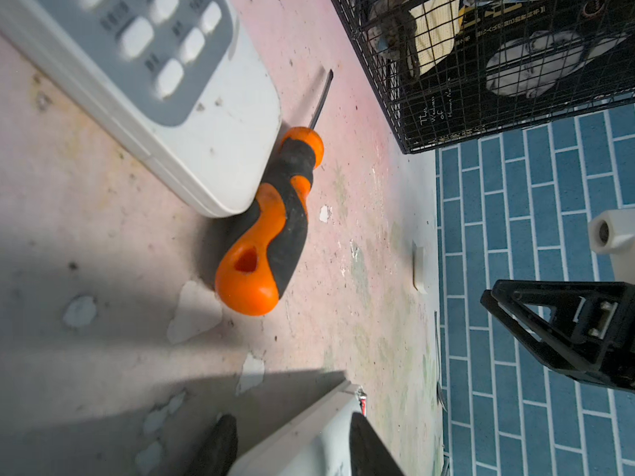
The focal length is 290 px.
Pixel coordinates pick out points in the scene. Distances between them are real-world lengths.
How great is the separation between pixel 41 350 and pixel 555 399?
0.75 metres

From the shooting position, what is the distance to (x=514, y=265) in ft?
2.11

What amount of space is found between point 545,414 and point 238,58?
741 mm

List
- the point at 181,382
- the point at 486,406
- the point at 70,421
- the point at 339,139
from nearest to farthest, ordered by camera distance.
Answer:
the point at 70,421 → the point at 181,382 → the point at 339,139 → the point at 486,406

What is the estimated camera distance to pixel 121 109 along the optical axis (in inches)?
2.31

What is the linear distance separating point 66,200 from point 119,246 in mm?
14

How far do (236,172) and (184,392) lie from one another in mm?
63

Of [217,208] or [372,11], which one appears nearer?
[217,208]

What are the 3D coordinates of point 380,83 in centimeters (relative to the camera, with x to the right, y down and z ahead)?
(5.5, -13.1, 28.2)

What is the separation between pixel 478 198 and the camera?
0.70m

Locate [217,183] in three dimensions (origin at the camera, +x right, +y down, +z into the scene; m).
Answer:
(-0.029, -0.014, 0.080)

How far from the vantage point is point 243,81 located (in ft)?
0.31

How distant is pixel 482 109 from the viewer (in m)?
0.33

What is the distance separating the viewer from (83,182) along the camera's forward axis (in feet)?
0.20

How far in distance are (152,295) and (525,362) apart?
72.0 cm

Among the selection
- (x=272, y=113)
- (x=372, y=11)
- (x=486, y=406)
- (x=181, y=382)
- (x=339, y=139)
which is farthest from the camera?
(x=486, y=406)

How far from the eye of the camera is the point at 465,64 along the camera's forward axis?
1.051 ft

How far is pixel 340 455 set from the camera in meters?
0.11

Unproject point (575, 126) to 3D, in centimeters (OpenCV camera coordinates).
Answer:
(51.1, -20.6, 65.4)

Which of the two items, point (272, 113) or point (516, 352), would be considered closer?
point (272, 113)

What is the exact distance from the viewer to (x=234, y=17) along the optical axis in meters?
0.09

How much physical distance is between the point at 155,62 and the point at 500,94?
0.35 meters

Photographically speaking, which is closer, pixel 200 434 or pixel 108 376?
pixel 108 376
